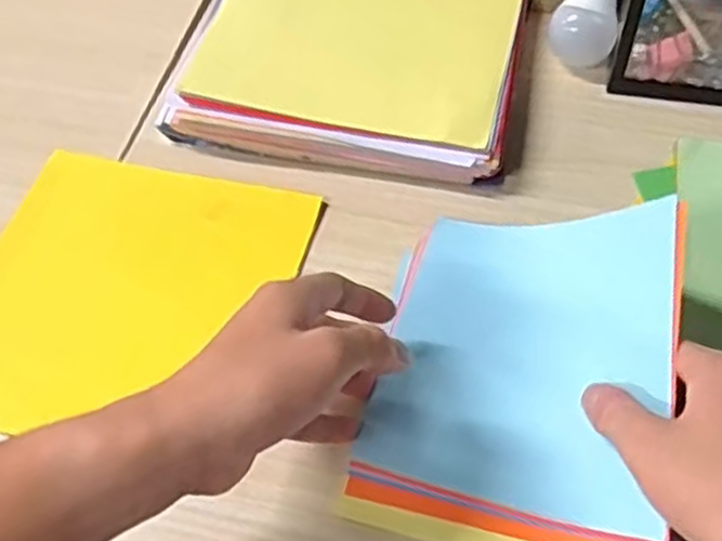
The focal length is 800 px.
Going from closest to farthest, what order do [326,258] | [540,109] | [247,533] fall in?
[247,533], [326,258], [540,109]

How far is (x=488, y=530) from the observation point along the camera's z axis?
398 millimetres

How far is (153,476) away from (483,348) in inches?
8.34

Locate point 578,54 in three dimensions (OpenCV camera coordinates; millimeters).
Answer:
(155, -154, 565)

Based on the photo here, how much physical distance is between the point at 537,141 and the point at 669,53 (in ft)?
0.36

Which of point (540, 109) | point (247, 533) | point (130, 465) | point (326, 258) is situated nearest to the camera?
point (130, 465)

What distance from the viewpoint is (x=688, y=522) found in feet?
1.04

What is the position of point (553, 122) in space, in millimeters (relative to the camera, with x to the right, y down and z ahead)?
(135, -103, 554)

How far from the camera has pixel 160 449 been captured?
0.994 feet

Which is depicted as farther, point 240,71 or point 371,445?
point 240,71

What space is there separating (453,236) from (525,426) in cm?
12.8

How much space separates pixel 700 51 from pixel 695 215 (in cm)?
12.7

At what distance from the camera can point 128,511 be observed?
316 millimetres

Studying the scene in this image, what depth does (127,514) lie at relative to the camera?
1.045ft

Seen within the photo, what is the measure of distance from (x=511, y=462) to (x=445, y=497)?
0.128ft

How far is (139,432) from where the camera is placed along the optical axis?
0.30 metres

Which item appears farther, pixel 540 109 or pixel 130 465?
pixel 540 109

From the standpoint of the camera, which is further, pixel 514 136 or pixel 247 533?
pixel 514 136

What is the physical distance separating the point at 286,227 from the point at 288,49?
13.0 cm

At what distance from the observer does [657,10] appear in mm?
552

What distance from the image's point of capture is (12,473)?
0.30 m

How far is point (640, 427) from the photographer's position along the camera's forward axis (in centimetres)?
35.4

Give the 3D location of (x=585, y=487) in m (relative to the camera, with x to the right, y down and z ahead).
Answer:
(0.113, 0.109, 0.398)
